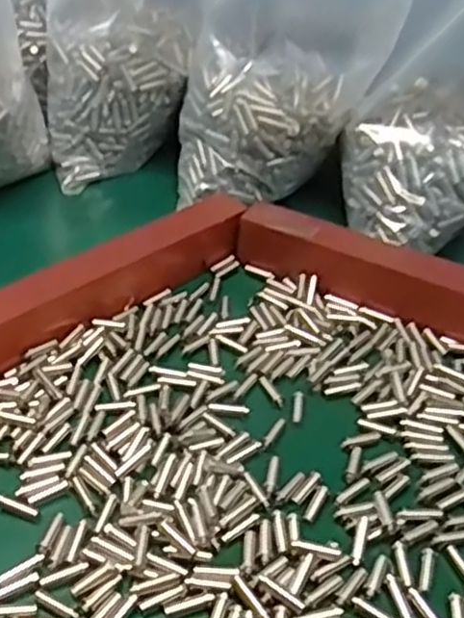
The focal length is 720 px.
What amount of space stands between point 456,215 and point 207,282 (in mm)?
163

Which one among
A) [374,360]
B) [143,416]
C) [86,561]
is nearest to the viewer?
[86,561]

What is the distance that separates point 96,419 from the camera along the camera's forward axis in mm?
366

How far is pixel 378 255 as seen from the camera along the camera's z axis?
1.468 feet

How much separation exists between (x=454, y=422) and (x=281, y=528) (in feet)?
0.38

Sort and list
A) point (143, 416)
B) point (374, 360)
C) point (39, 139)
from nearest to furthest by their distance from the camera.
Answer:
1. point (143, 416)
2. point (374, 360)
3. point (39, 139)

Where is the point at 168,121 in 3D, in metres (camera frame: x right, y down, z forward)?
(-0.048, -0.143, 0.551)

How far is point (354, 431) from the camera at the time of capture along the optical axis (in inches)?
14.74

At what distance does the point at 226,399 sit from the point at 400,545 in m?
0.11

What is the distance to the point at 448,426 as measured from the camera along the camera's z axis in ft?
1.24

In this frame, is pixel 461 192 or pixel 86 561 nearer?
pixel 86 561

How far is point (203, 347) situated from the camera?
416mm

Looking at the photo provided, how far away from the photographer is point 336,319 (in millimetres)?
435

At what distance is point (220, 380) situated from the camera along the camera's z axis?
0.39 metres

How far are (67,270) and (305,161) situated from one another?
7.58 inches

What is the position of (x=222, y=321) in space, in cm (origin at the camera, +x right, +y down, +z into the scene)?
(-0.6, 0.7, 43.1)

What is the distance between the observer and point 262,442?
36.4 cm

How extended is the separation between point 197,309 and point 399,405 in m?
0.13

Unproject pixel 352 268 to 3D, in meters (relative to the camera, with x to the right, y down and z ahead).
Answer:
(0.073, -0.025, 0.449)

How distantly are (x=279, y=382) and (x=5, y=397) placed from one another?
14.7 cm

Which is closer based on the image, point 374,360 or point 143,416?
point 143,416

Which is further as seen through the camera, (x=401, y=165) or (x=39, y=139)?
(x=39, y=139)

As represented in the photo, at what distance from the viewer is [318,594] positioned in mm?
302
